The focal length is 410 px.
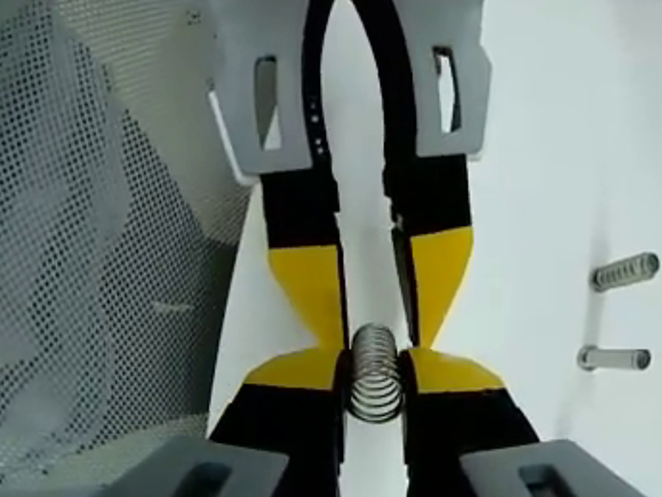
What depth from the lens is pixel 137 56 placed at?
0.21m

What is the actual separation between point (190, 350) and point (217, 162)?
134mm

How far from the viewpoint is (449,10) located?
0.10m

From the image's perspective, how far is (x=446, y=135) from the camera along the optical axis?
114 mm

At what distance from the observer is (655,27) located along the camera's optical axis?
0.26 m

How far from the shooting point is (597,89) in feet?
0.82

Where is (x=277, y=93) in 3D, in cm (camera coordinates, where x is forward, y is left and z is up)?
(10.6, 1.6, 4.3)

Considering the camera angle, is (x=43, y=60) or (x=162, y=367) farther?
(x=162, y=367)

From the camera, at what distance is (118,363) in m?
0.21

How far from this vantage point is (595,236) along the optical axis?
9.01 inches

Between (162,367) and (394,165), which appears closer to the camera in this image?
(394,165)

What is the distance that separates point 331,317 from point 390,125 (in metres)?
0.06

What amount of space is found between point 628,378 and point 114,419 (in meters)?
0.32

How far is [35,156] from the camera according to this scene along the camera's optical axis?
0.549ft

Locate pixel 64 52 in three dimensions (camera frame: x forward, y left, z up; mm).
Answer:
(170, 152, 98)

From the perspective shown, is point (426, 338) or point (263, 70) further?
point (426, 338)

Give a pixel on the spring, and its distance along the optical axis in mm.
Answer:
[375,377], 112 mm

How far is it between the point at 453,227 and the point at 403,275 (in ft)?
0.08
